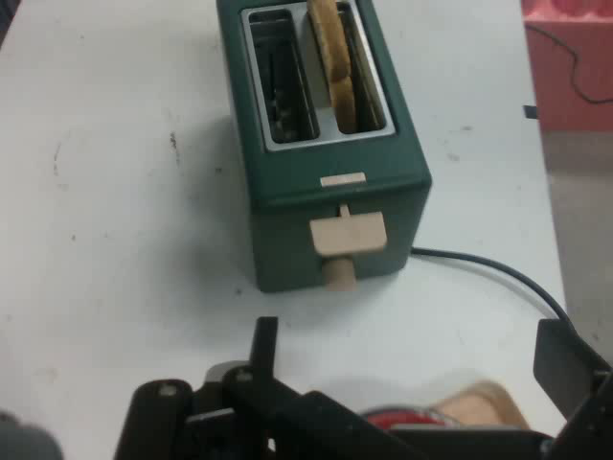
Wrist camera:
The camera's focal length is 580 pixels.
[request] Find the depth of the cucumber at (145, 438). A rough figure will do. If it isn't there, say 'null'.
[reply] null
[request] Which has the lower depth value, the surface at (574, 144) or the surface at (144, 220)?
[reply] The surface at (144, 220).
[request] Tell me if the surface at (147, 46) is nearer to the camera than 30 cm. Write 1 for yes and 0 for no.
[reply] 0
[request] Point to the dark green toaster. If it isn't there, say 'null'.
[reply] (326, 163)
